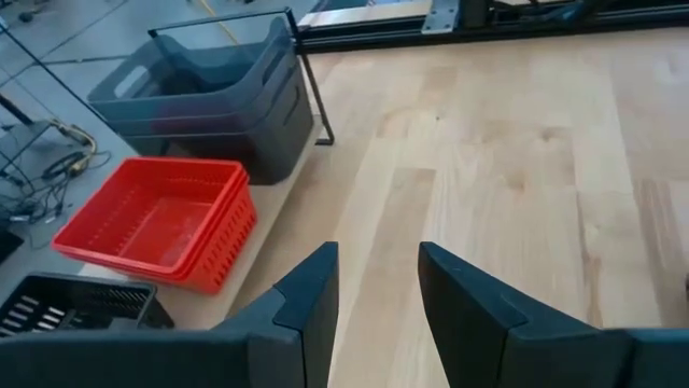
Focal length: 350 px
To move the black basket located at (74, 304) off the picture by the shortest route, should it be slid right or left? Left.
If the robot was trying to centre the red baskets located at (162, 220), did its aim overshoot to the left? No.
